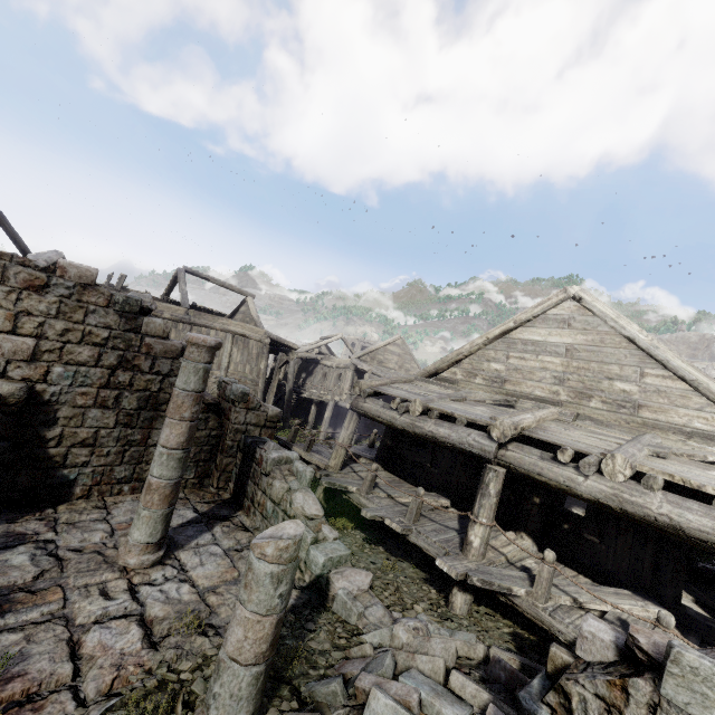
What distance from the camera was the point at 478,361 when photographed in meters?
10.5

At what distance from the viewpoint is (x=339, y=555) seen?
676 cm

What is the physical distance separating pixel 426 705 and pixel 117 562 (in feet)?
17.1

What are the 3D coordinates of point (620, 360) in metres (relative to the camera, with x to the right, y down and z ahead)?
(5.79, 0.06, 7.87)

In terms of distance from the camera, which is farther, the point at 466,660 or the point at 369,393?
the point at 369,393

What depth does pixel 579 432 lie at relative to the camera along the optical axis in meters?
7.05

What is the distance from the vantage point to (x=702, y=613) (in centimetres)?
631

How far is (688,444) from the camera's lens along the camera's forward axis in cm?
674

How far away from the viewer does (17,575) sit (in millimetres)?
5160

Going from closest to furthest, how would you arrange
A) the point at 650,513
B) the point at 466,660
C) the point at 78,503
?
the point at 466,660, the point at 650,513, the point at 78,503

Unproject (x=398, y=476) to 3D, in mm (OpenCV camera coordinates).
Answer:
(1265, 3692, 11094)

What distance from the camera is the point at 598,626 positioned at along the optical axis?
3.94 m

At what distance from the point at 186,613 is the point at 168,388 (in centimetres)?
476

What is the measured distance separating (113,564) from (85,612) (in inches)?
44.4

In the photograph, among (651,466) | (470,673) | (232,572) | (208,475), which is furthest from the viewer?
(208,475)

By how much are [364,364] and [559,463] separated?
773 inches

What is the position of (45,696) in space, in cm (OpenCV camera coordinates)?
(-322, 350, 369)

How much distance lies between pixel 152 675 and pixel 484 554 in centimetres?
543

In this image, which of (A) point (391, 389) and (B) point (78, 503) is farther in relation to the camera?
(A) point (391, 389)

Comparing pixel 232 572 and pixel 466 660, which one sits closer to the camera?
pixel 466 660

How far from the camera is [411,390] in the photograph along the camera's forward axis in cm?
1023

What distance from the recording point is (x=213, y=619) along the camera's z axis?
5285 mm

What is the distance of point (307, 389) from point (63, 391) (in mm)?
19563
